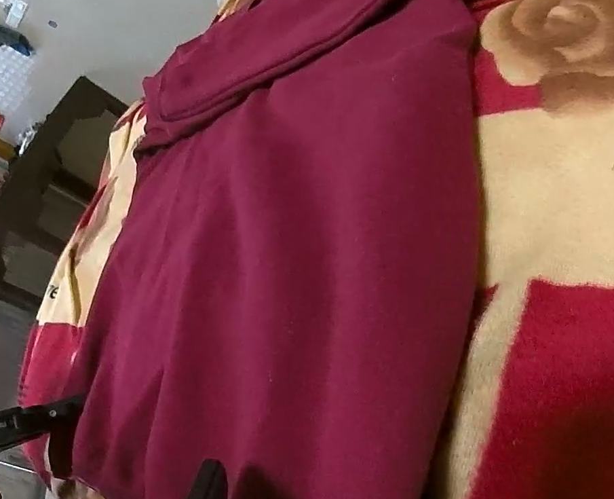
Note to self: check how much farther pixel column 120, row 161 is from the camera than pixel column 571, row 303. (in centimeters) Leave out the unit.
48

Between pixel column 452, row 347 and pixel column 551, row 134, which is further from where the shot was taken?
pixel column 551, row 134

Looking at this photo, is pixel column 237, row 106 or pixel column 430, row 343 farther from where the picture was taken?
pixel column 237, row 106

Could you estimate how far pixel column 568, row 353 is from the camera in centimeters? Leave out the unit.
9

